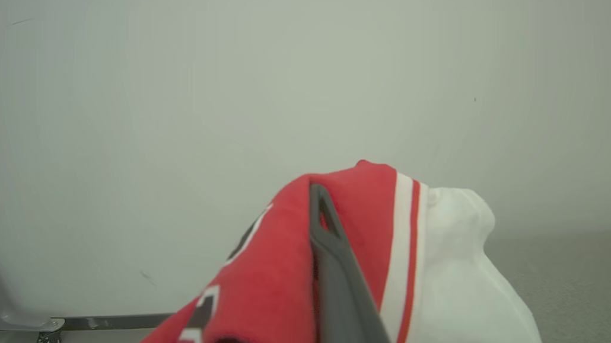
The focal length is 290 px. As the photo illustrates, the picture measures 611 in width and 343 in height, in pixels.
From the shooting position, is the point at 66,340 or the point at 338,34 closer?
the point at 338,34

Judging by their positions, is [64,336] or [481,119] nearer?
[481,119]

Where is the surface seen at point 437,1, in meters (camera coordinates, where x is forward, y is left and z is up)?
(0.598, -0.260, 0.336)

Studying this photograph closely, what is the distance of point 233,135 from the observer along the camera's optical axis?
672 millimetres

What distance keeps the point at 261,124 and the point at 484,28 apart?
0.498 m

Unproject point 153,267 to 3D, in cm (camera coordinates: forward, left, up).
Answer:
(76.9, 41.1, -26.1)

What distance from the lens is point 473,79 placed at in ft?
2.115

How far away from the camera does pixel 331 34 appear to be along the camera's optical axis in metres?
0.613

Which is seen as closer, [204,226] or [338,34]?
[338,34]

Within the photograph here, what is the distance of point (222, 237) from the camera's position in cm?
74.9

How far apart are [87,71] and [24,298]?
0.704 metres

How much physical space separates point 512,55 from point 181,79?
70.2cm

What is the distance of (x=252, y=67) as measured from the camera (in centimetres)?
63.0

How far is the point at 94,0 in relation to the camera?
58.1 cm

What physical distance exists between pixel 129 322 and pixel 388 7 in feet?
3.454

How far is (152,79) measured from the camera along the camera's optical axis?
2.072ft

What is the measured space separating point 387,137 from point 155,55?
0.535 meters

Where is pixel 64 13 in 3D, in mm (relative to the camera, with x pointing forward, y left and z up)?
(586, 501, 332)

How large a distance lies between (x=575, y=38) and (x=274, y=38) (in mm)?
625

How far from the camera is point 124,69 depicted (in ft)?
2.044

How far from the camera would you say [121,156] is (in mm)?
679
